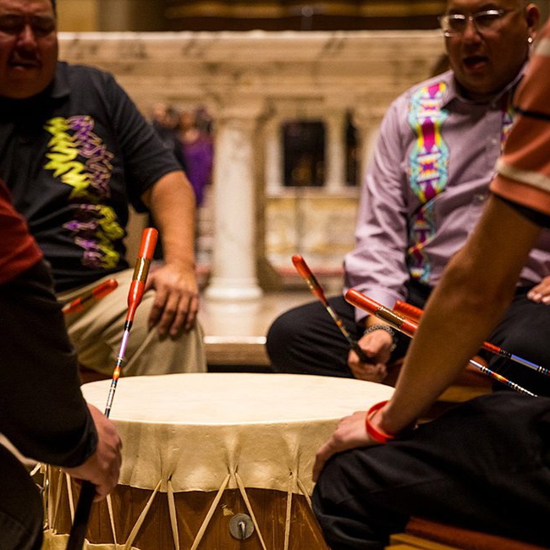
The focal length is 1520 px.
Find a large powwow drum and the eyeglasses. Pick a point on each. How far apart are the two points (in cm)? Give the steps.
Large powwow drum: at (212, 459), depth ≈ 249.6 cm
Eyeglasses: at (477, 18), depth ≈ 321.8 cm
Difference in the image plane ≈ 100.8 cm
Depth difference = 321.8 - 249.6 = 72.2 cm
Total distance = √(difference in the image plane² + depth difference²) = √(100.8² + 72.2²) = 124.0 cm
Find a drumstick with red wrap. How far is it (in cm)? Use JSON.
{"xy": [412, 327], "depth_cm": 264.5}
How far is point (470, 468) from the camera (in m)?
2.175
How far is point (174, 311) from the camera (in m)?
3.281
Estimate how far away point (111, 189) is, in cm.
347.5
